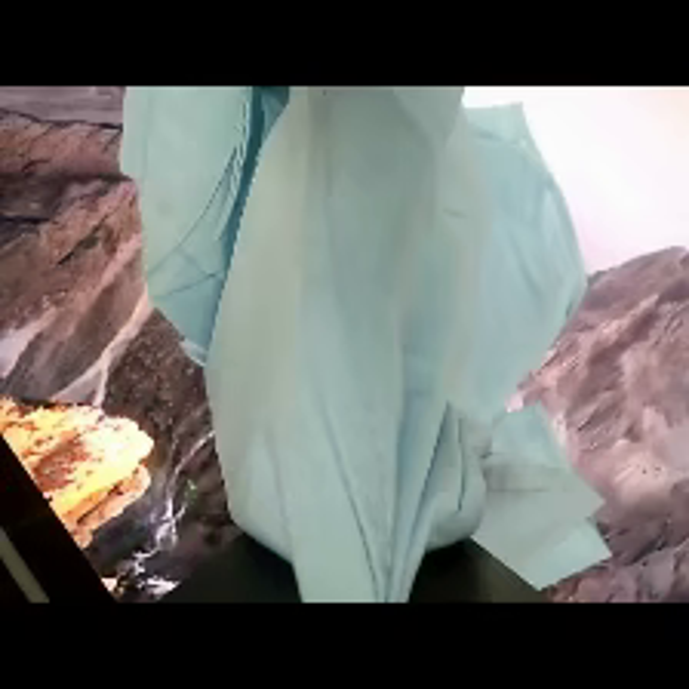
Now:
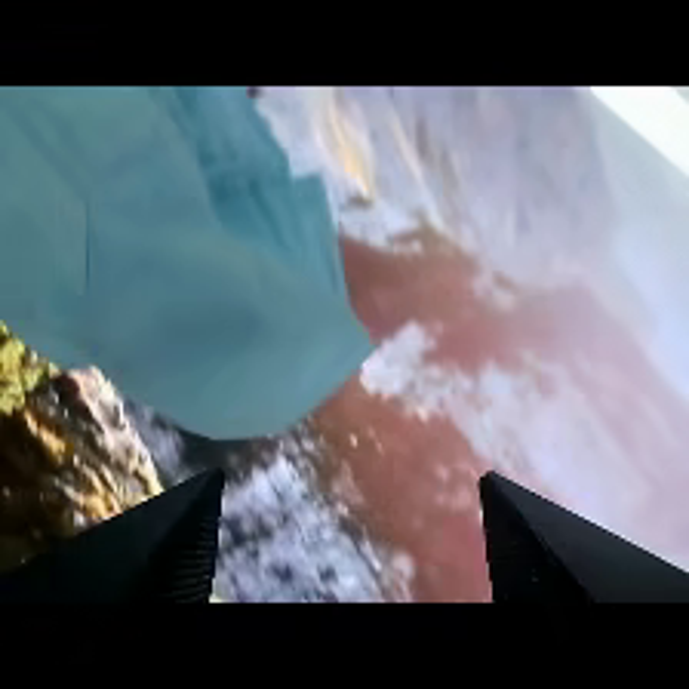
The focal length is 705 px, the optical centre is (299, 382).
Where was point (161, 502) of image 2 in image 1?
on the gripper
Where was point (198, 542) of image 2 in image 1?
on the gripper
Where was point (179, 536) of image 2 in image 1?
on the gripper
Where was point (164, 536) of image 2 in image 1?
on the gripper
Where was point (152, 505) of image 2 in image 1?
on the gripper
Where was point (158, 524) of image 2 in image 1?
on the gripper
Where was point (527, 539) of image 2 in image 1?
on the gripper
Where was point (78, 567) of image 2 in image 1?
on the gripper
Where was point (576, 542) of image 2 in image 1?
on the gripper
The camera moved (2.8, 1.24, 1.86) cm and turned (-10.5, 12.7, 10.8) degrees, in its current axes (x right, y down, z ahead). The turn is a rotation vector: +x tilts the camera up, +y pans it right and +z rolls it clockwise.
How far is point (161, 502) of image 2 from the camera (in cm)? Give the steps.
Match in image 1: it moves with the camera, so can't triangulate
Depth by eye ≈ 14.2 cm
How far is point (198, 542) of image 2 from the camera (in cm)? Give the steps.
Match in image 1: it moves with the camera, so can't triangulate
Depth by eye ≈ 15.1 cm
